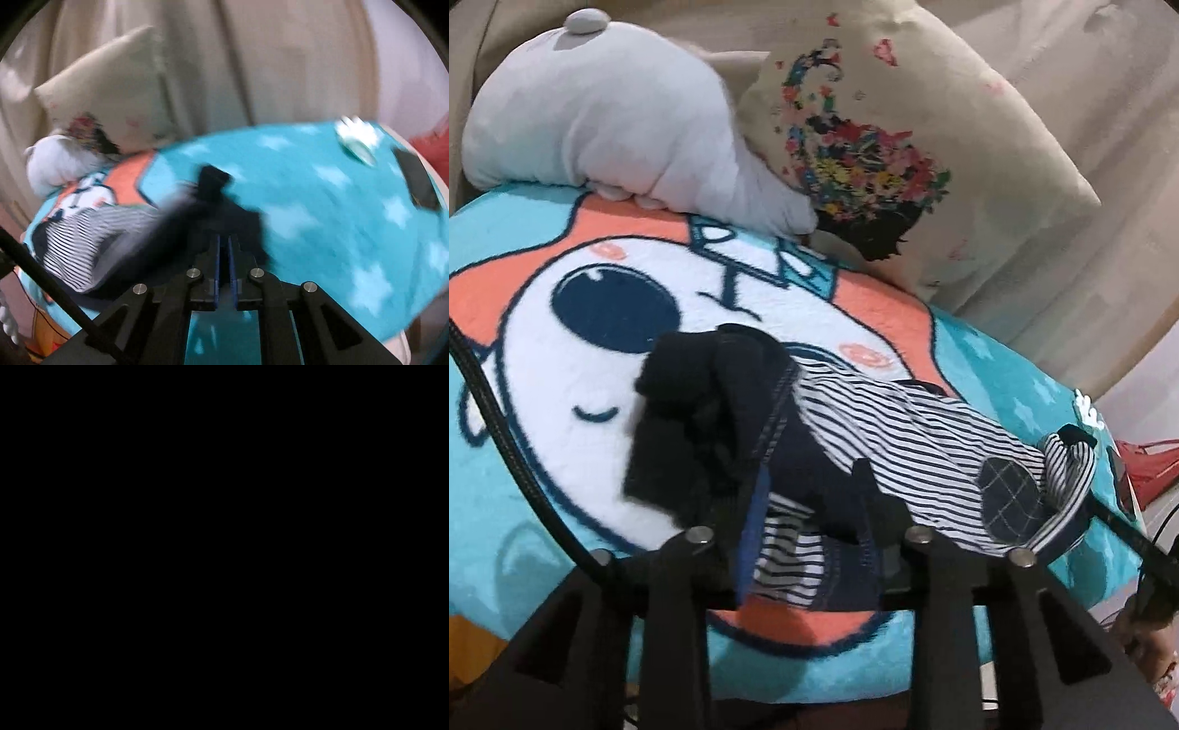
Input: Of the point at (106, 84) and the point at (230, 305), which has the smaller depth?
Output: The point at (230, 305)
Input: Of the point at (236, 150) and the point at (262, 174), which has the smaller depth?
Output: The point at (262, 174)
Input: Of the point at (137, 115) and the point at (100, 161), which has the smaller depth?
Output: The point at (137, 115)
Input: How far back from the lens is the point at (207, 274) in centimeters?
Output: 7.8 cm
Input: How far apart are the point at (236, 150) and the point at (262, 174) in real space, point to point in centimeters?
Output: 7.9 cm
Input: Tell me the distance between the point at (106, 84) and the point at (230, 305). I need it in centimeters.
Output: 36.2 cm
